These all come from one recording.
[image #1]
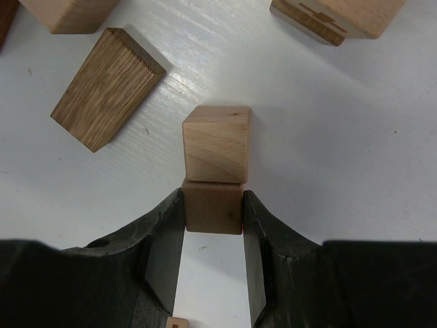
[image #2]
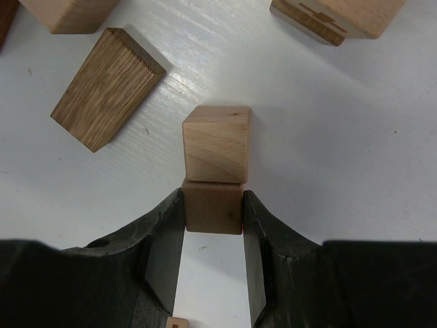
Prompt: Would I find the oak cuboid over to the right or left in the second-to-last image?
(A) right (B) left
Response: B

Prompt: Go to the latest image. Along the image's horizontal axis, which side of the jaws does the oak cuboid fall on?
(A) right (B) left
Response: B

